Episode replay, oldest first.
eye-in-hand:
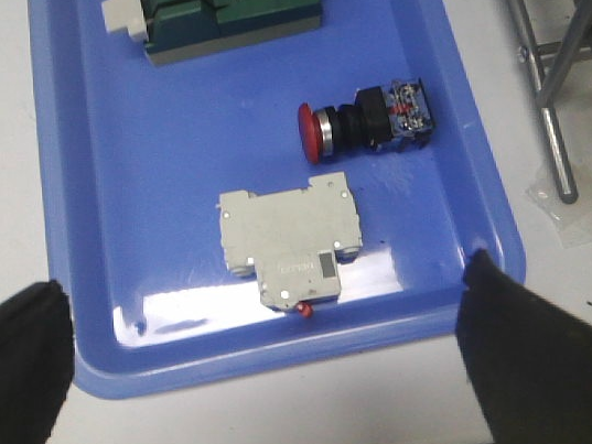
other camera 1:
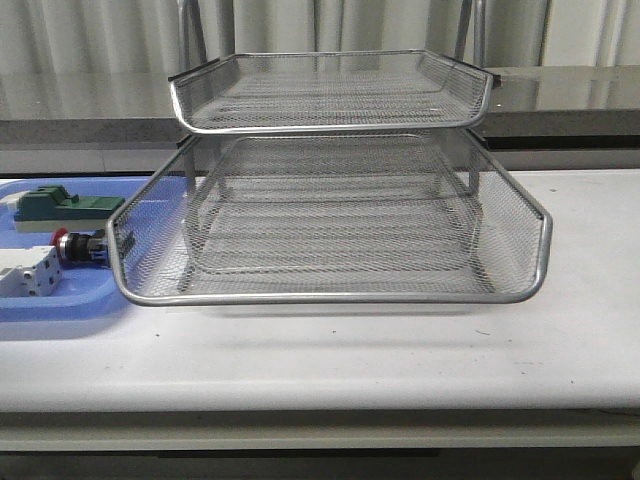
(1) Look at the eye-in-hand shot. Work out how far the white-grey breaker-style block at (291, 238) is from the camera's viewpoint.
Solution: About 29.7 centimetres.
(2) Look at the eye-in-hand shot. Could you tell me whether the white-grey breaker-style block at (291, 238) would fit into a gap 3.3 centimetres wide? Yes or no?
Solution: No.
